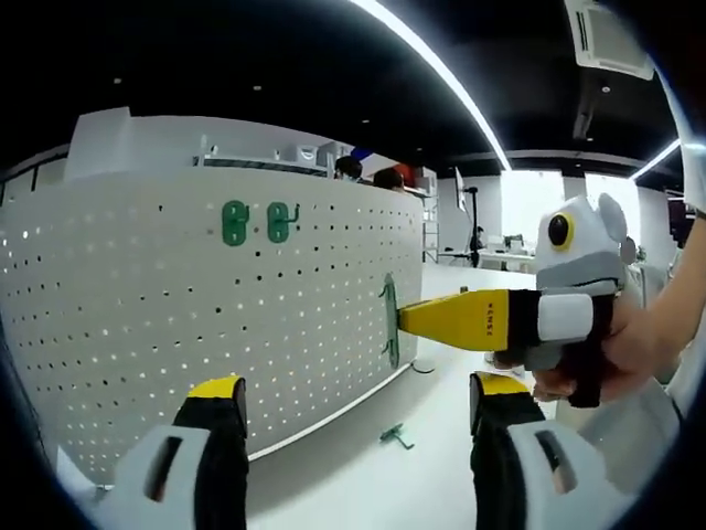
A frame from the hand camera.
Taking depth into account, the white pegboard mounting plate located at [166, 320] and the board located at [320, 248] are 19.9 centimeters apart.
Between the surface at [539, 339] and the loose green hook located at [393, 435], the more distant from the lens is the loose green hook located at [393, 435].
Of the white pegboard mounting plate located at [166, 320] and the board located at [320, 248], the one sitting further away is the board.
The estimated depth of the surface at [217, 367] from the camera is 20.3 centimeters.
